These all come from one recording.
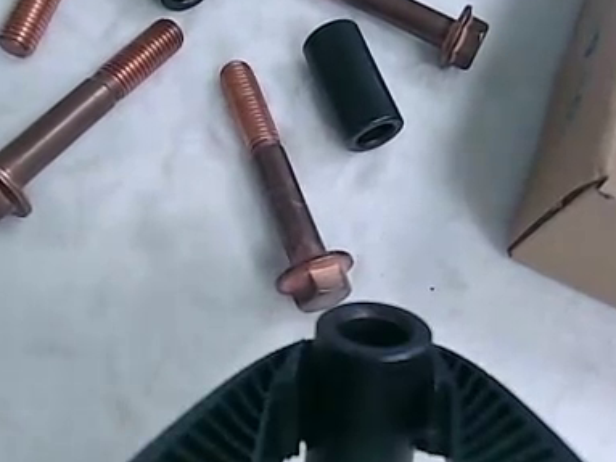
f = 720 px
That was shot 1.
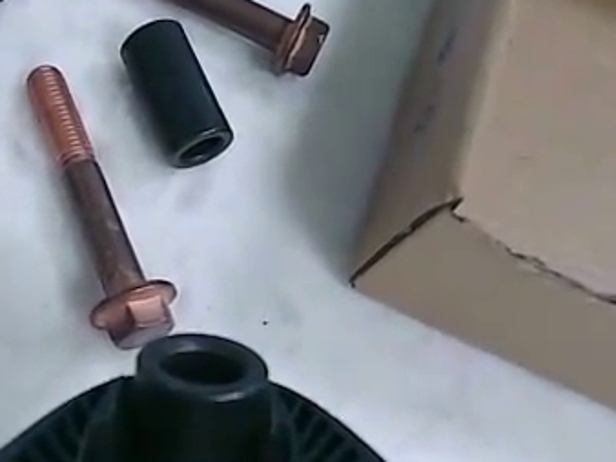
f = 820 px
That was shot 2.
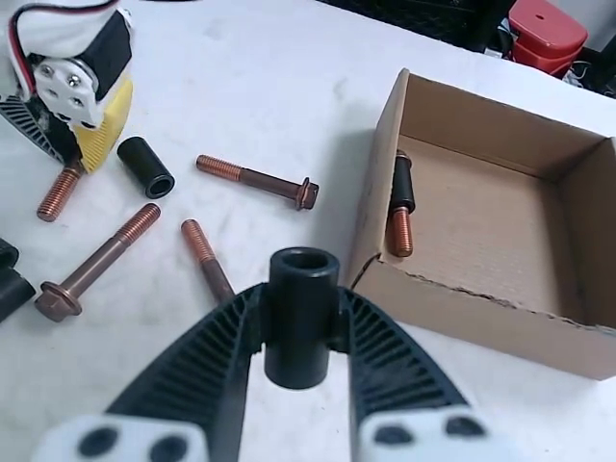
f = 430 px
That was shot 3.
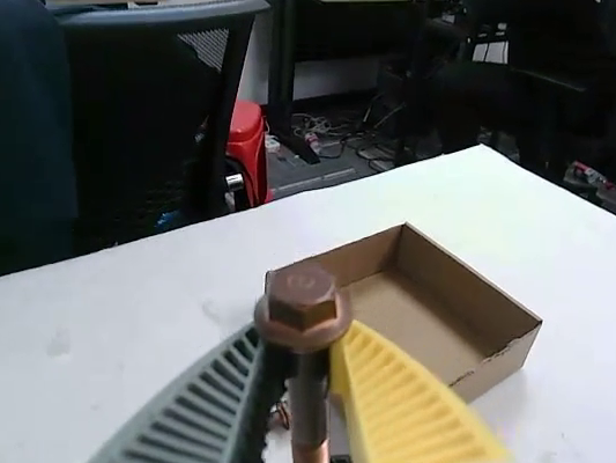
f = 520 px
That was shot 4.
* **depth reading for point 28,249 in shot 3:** 21.2 cm
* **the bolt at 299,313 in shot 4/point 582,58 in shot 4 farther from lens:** point 582,58 in shot 4
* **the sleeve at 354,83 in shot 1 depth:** 20.4 cm
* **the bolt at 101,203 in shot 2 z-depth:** 19.2 cm
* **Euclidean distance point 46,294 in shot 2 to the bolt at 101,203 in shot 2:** 2.5 cm
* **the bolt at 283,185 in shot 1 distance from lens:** 19.6 cm
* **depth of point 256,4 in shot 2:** 22.9 cm
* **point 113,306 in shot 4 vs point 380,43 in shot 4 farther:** point 380,43 in shot 4
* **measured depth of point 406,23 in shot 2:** 26.1 cm
